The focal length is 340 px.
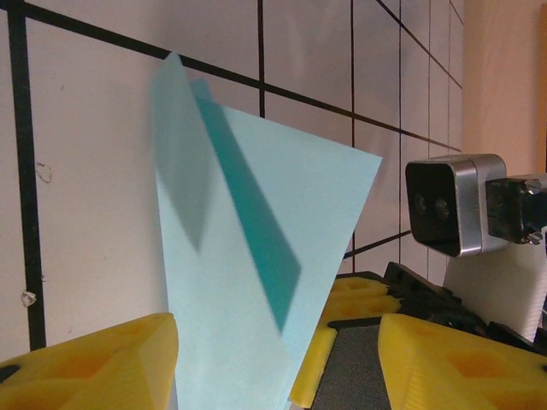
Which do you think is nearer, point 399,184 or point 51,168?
point 51,168

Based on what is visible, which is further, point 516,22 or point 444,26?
point 516,22

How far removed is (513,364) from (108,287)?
0.362 ft

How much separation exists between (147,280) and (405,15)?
344 mm

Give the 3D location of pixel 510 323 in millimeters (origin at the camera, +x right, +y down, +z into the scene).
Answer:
(96, 47, 134)

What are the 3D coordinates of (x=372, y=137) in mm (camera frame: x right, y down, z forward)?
(80, -55, 271)

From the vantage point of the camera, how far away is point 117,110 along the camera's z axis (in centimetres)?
11.1

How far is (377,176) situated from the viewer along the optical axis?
28.1cm

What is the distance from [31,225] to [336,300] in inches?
4.46

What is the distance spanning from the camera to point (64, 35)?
9.8cm

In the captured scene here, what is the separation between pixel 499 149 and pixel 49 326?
26.29 inches

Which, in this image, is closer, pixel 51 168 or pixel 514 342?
pixel 51 168

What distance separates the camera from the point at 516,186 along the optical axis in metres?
0.125

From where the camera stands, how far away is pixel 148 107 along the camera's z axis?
0.392 feet

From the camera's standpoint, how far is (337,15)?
222 millimetres

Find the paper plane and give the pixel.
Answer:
(248,239)

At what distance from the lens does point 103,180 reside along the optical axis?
108mm

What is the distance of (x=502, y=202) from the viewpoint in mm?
130
